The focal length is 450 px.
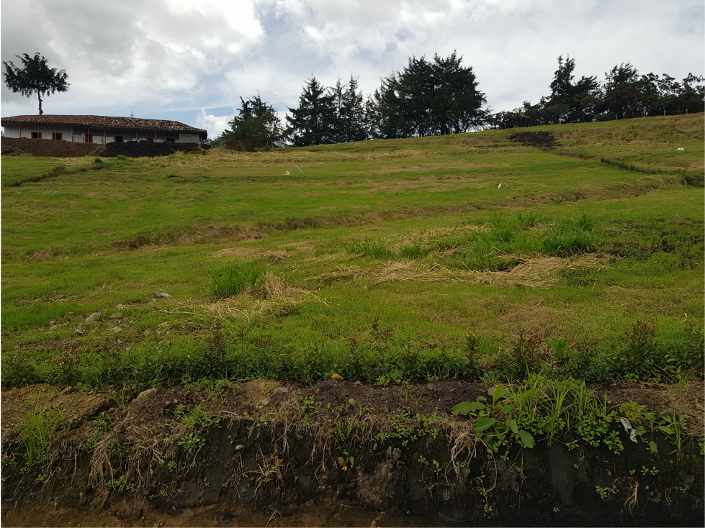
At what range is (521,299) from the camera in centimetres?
656

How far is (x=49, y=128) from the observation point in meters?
38.2

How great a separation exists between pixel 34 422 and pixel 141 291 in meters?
3.84

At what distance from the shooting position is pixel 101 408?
166 inches

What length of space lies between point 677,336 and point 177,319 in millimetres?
5980

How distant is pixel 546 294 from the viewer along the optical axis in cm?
669

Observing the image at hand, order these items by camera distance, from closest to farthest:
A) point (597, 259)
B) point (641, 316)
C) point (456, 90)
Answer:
point (641, 316) < point (597, 259) < point (456, 90)

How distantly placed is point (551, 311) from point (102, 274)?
8.01 m

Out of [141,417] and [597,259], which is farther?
[597,259]

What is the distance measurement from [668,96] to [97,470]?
58452 millimetres

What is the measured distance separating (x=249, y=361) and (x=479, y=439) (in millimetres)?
2393

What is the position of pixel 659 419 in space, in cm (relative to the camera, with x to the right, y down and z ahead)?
(257, 129, 373)

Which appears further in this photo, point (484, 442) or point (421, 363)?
point (421, 363)

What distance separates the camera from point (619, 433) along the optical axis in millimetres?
3666

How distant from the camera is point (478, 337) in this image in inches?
198

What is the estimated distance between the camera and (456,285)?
24.2 feet

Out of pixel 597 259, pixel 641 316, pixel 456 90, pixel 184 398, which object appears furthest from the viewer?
pixel 456 90

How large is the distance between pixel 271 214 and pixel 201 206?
290 centimetres

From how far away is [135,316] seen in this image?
20.6 ft

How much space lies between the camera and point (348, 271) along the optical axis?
8438 millimetres

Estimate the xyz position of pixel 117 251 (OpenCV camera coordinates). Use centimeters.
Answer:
(-587, -31, 1114)

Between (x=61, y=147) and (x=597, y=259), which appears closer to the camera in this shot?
(x=597, y=259)

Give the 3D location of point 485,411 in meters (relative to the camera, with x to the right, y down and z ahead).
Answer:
(1.15, 1.28, 3.85)
